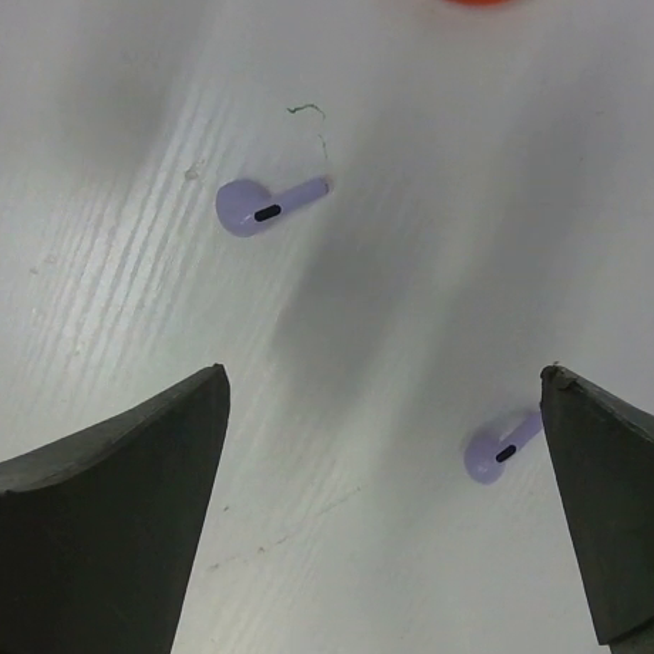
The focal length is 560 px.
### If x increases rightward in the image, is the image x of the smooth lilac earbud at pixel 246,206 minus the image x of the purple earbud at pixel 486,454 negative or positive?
Negative.

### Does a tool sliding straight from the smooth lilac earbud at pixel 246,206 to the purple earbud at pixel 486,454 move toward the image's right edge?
Yes.

